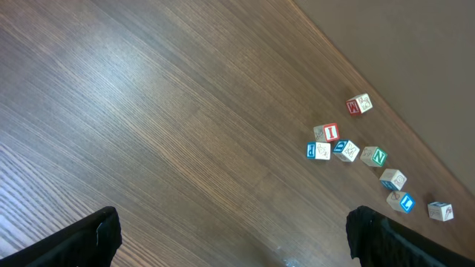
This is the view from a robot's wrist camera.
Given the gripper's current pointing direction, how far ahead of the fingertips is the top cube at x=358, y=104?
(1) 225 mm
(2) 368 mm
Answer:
(2) 368 mm
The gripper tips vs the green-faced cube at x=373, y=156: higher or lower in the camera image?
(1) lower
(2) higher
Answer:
(1) lower
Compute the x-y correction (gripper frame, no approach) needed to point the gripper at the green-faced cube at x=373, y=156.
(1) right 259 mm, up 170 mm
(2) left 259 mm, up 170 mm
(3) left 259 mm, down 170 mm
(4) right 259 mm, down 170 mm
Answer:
(4) right 259 mm, down 170 mm
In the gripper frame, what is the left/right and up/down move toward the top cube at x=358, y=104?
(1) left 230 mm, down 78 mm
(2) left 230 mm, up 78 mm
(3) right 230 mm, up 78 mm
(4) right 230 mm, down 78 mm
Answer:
(4) right 230 mm, down 78 mm
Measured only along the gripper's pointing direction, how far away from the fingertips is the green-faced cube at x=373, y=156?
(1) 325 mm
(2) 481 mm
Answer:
(1) 325 mm
